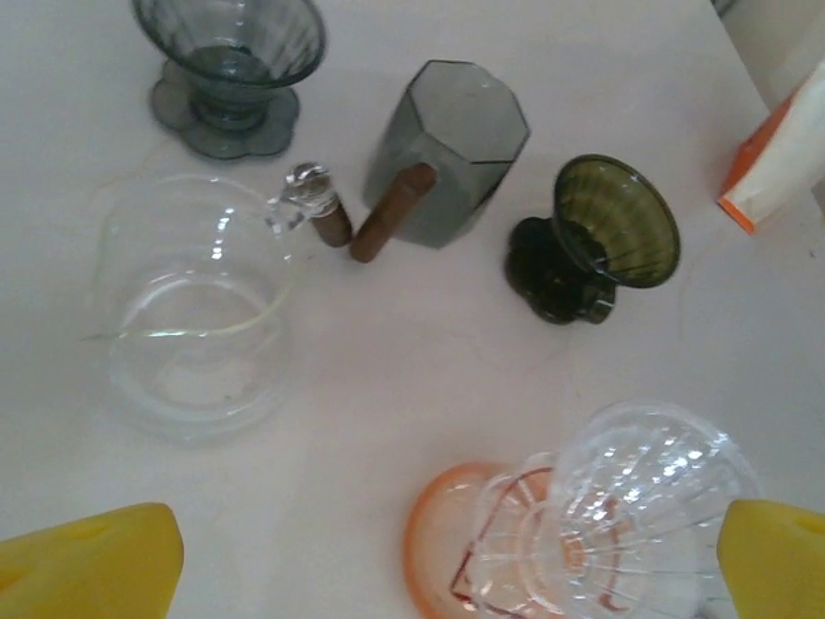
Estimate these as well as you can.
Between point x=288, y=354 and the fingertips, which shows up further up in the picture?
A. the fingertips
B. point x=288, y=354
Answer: B.
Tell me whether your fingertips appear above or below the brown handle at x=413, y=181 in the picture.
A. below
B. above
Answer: A.
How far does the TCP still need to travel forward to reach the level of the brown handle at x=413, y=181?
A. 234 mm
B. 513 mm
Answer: A.
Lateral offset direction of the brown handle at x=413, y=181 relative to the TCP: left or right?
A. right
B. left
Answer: B.
